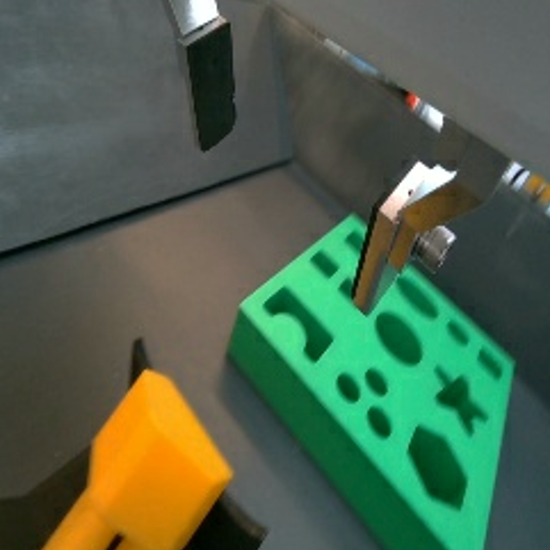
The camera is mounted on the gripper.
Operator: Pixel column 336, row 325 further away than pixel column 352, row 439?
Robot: Yes
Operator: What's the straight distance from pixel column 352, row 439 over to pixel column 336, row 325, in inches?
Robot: 3.5 inches
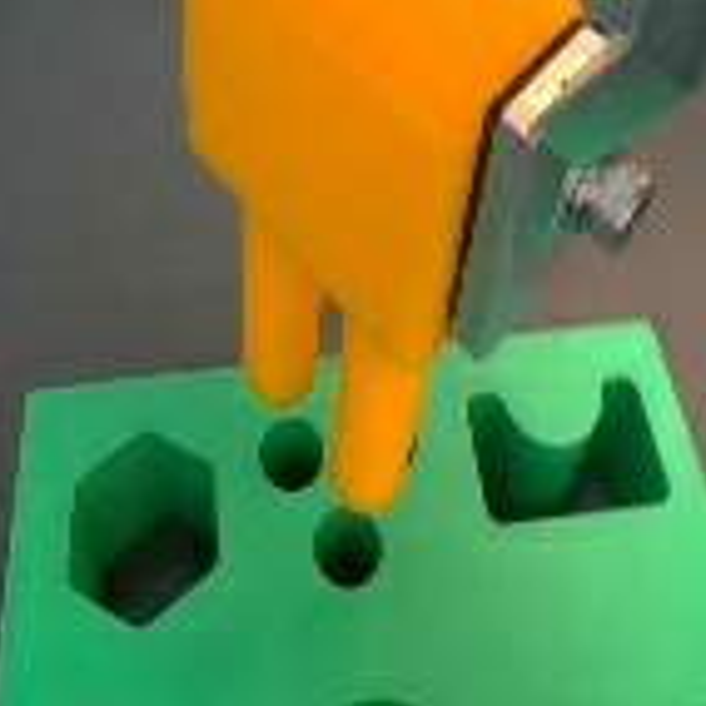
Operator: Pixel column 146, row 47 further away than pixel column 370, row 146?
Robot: Yes
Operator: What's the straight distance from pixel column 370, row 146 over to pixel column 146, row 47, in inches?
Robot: 13.8 inches
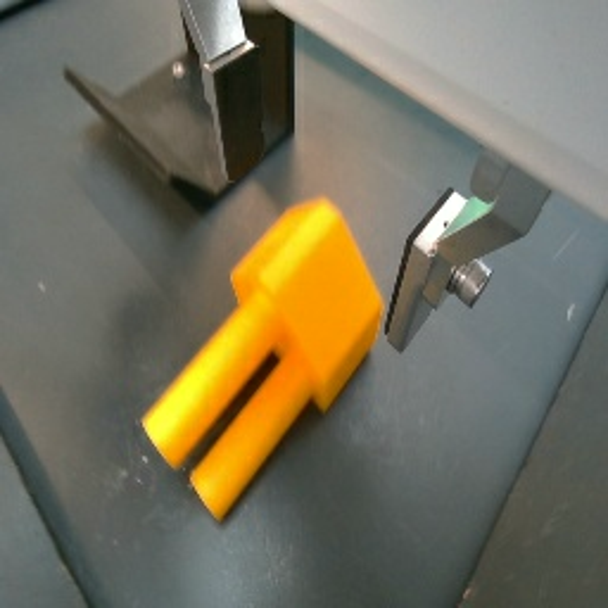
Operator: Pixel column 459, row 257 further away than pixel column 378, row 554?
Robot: No
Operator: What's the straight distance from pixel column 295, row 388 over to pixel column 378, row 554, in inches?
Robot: 2.5 inches
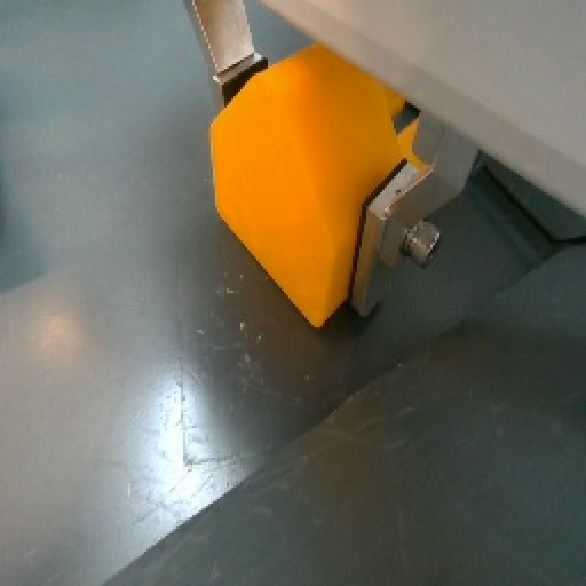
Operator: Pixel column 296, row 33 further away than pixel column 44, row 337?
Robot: Yes
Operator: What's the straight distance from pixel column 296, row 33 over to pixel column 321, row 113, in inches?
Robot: 5.7 inches
